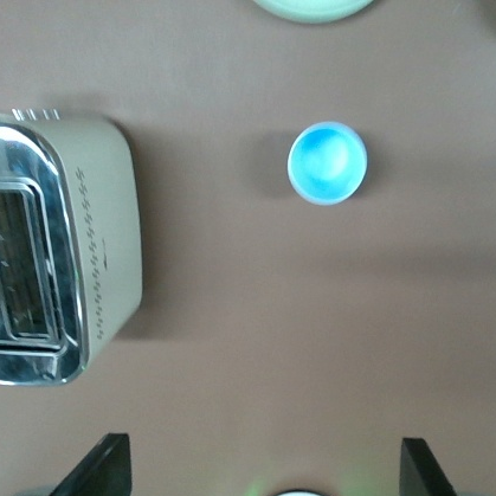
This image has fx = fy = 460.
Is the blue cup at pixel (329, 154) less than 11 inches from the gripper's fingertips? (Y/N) N
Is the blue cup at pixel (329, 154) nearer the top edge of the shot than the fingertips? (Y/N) Y
